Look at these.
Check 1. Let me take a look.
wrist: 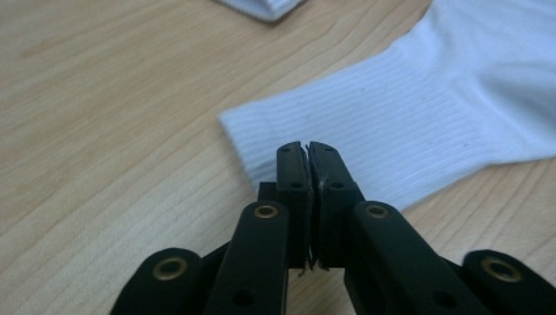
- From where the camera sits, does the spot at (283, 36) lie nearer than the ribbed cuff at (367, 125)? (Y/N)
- N
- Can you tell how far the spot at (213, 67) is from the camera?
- Around 0.15 meters
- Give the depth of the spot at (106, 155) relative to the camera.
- Around 0.13 meters
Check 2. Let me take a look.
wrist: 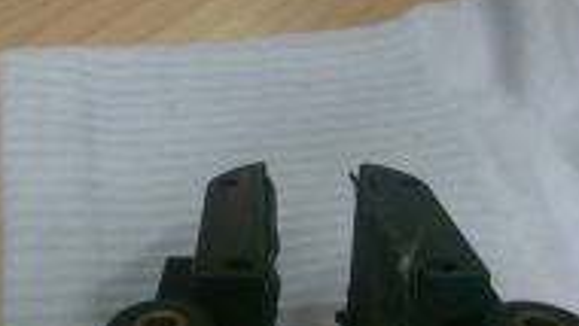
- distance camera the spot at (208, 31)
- Around 0.16 meters
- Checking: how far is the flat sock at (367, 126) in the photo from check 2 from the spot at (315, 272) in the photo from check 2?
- Around 0.04 meters
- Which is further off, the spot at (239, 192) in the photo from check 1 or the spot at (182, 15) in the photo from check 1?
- The spot at (182, 15) in the photo from check 1
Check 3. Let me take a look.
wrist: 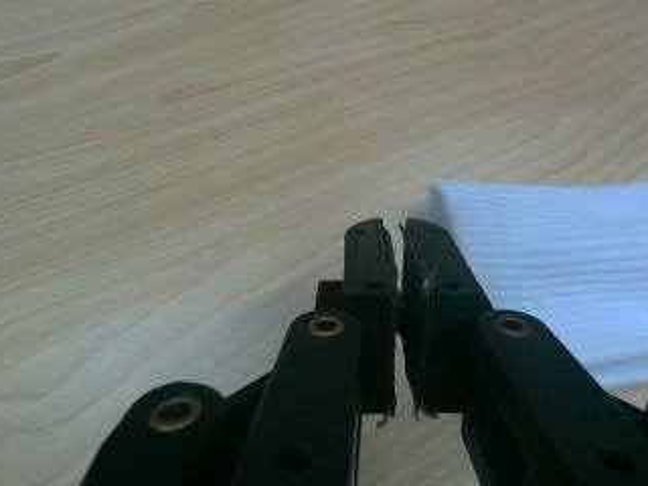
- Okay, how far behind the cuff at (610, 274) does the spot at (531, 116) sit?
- Around 0.04 meters
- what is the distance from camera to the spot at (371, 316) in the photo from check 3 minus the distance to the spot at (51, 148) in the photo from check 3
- Around -0.11 meters
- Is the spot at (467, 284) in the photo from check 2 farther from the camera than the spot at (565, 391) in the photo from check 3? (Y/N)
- Y
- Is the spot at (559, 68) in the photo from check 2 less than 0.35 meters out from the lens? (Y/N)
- Y
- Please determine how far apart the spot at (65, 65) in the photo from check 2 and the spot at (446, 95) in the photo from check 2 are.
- Around 0.09 meters
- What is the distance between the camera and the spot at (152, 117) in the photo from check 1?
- Around 0.14 meters
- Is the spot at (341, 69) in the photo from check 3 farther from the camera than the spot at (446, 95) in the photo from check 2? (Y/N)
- Y
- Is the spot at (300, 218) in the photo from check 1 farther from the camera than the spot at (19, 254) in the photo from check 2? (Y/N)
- N
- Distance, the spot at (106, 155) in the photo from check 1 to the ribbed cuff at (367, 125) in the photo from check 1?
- Around 0.12 meters
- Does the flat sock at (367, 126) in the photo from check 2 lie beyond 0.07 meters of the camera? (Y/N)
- Y
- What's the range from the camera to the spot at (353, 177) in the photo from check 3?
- Around 0.17 meters
